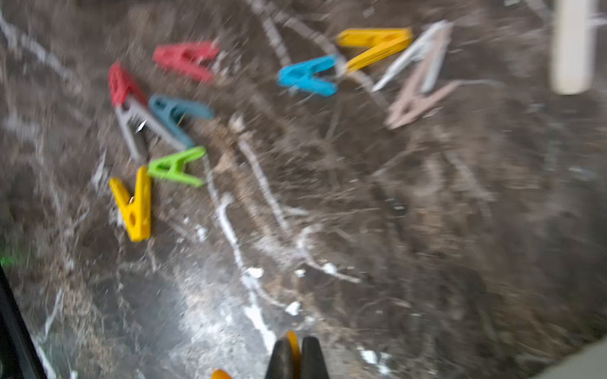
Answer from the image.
[INFO] the spot at pixel <549, 377> z distance from camera (inches): 7.0
[INFO] the spot at pixel <59, 172> z-depth (inches): 9.4
[INFO] the spot at pixel <517, 325> observed depth (inches): 7.7
